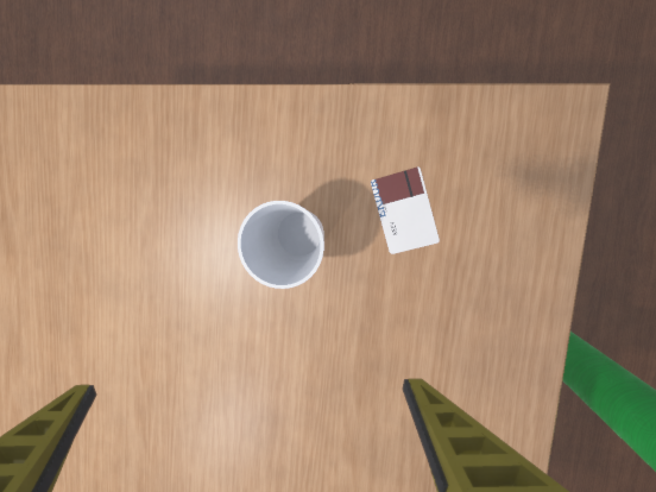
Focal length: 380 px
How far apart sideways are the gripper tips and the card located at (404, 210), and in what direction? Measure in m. 0.147 meters right.
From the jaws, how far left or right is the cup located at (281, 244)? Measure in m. 0.011 meters right.
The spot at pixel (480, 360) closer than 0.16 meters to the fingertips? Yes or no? No.
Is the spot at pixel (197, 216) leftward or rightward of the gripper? Left.
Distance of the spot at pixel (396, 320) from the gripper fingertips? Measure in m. 0.355 meters.
